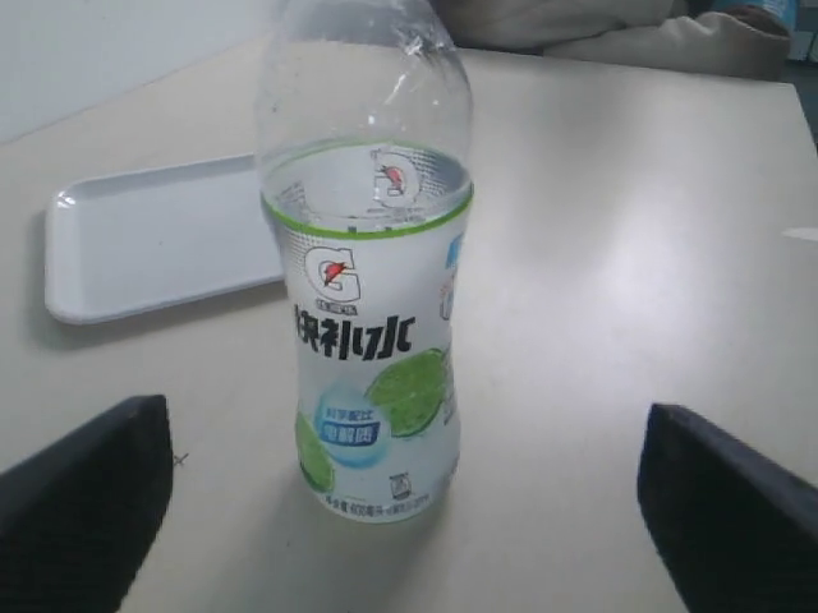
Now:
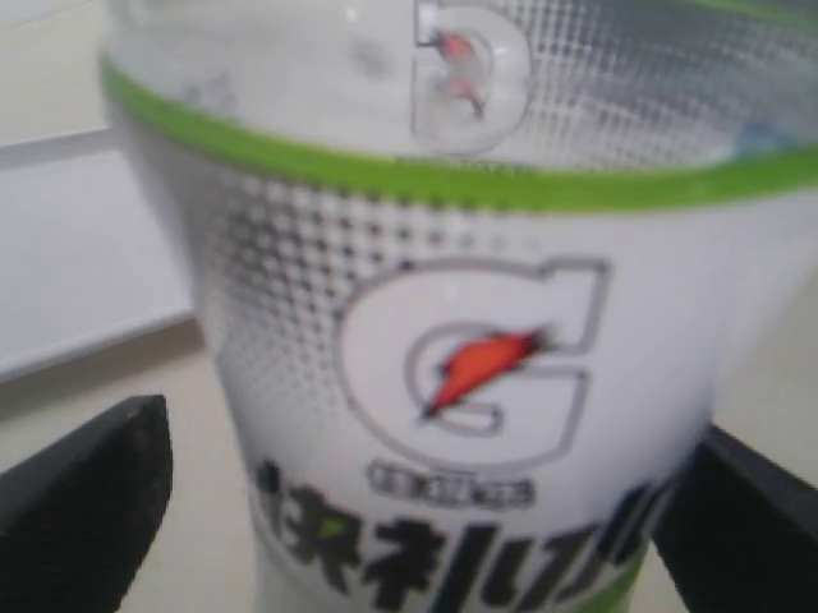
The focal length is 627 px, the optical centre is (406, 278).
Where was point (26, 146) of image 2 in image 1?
[197, 167]
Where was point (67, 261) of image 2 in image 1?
[221, 244]
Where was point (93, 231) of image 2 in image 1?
[237, 226]
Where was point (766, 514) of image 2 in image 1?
on the gripper
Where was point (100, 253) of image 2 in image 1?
[240, 240]
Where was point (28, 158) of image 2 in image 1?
[198, 176]
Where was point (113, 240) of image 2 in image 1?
[247, 233]
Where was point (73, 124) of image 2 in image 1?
[226, 151]
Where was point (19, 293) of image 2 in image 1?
[195, 261]
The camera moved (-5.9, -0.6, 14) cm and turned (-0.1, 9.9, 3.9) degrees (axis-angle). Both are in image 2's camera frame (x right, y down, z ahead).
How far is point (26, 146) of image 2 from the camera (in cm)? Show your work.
In image 1: (197, 167)
Lens distortion: small
Corrected for the turn = (197, 167) rotated by (0.1, -9.9, -3.9) degrees = (60, 177)
Shift in x = 60 - 26 = 34 px
Pixels from centre = 60 - 406 = -346 px
Depth = (focal length * move right - pixels from centre * move ahead) / shift = (627 * (-5.9) - (-346) * 14) / 34 = (-3699.3 - (-4844)) / 34 = 1144.7 / 34 = 33.7 cm
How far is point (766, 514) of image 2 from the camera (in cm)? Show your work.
In image 1: it moves with the camera, so can't triangulate
Depth: about 8.3 cm
